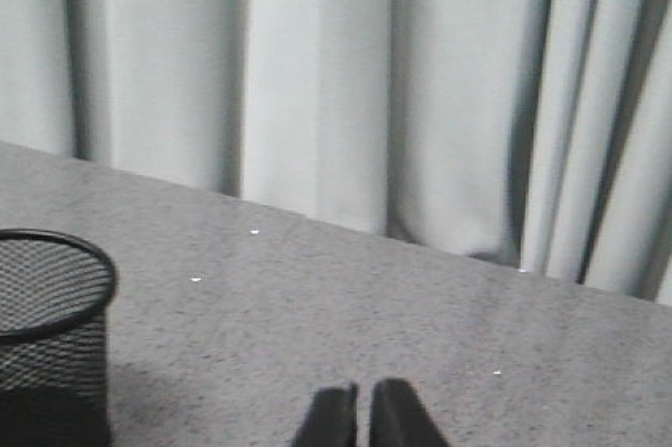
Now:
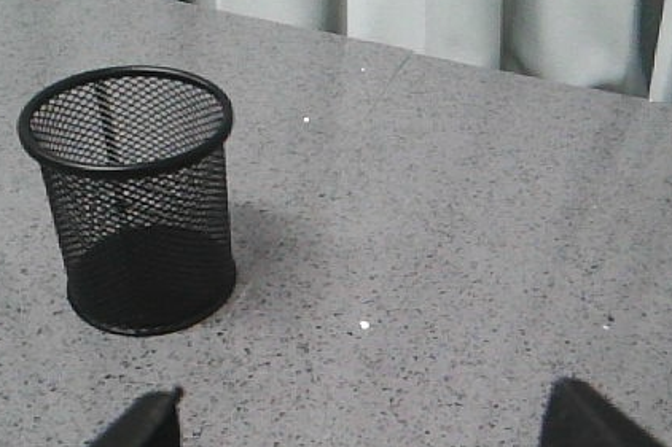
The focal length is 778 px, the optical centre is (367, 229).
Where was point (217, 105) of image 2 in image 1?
[102, 270]
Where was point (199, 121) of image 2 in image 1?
[83, 285]
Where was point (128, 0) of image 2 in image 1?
[23, 155]
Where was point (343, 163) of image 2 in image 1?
[230, 323]
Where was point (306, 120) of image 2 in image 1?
[195, 279]
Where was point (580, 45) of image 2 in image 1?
[459, 217]
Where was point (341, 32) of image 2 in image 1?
[236, 194]
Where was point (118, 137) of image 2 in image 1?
out of view
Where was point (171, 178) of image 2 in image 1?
[49, 345]
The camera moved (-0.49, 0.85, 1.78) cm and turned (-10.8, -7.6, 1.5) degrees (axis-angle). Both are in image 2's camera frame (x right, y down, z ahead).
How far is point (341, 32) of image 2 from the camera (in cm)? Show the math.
Same point in image 1: (236, 194)
Lens distortion: small
With the camera's turn undone = (236, 194) rotated by (10.8, 7.6, -1.5) degrees = (336, 47)
Parallax in y = 47 − 32 = 15 px
Pixels from centre = 47 − 229 = -182 px
Depth = (focal length × move down − pixels from centre × move ahead) ÷ parallax = (778 × 0.85 − (-182) × 1.78) ÷ 15 = (661.3 − (-323.96)) ÷ 15 = 985.26 ÷ 15 = 65.7 cm
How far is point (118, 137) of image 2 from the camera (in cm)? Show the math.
Same point in image 1: out of view, so can't triangulate
Depth by eye ≈ 38.4 cm
